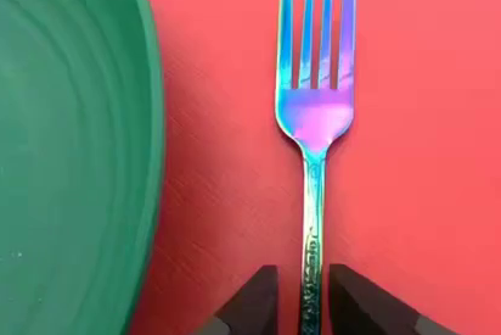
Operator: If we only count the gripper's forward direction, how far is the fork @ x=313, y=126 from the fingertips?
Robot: 2.4 cm
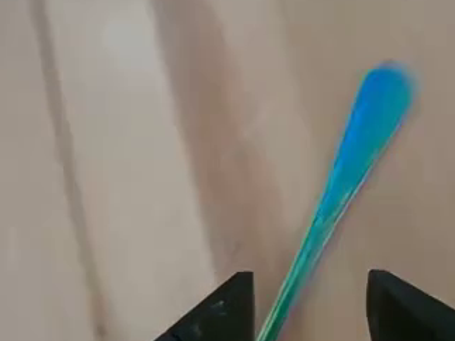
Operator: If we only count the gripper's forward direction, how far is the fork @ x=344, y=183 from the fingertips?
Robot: 6.4 cm
